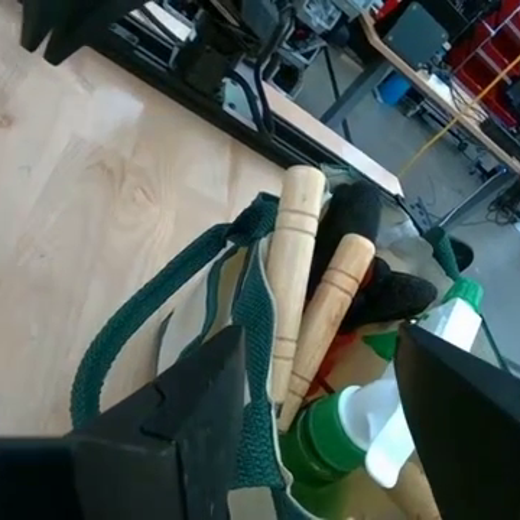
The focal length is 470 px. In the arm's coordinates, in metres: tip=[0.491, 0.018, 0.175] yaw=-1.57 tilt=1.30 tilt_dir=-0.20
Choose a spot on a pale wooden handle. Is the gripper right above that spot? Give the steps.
Pale wooden handle: pixel (351, 259)
Going straight down, the gripper lands: below the picture
Error right in the picture ≈ 0.043 m
Error up in the picture ≈ 0.083 m
Picture right, in the arm's axes = (cos(yaw), sin(yaw)) = (cos(-1.57), sin(-1.57)) = (0.001, -1.000)
Picture up, in the arm's axes = (-sin(yaw), cos(yaw)) = (1.000, 0.001)
Move = error right × picture right + error up × picture up = 0.043 × (0.001, -1.000) + 0.083 × (1.000, 0.001) = (0.083, -0.043) m
Target = tip + move = (0.491, 0.018) + (0.083, -0.043) = (0.574, -0.025) m
Length of the move = √(0.083² + (-0.043)²) = 0.093 m
Lined up (within 0.02 m)? 0.093 ≥ 0.02, so no
